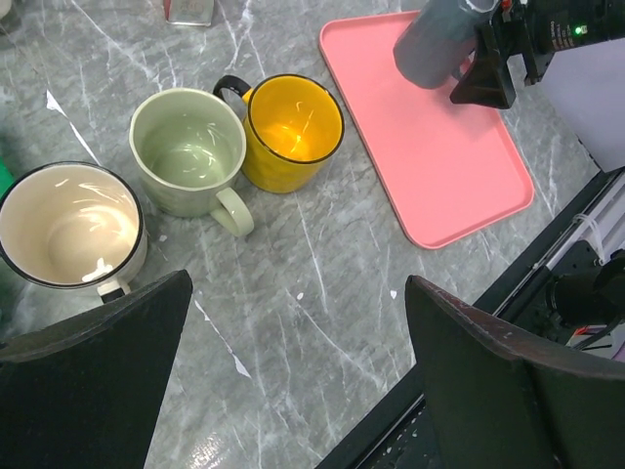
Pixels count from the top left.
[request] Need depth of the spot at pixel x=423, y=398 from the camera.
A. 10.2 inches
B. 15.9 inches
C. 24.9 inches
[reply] B
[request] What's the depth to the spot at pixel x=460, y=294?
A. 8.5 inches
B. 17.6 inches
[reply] B
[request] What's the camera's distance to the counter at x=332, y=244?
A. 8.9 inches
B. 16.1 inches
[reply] B
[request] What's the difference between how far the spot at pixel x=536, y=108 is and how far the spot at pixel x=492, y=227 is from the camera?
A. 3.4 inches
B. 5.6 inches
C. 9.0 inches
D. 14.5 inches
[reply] A
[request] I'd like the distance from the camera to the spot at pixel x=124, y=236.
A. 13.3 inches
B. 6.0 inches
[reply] A
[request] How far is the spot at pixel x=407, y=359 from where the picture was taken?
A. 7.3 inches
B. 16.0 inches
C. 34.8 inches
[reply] B
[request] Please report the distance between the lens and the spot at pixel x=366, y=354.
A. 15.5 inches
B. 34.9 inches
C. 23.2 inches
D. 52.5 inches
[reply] A
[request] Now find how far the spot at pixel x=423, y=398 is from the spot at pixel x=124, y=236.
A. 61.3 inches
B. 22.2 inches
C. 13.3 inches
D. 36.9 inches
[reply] C
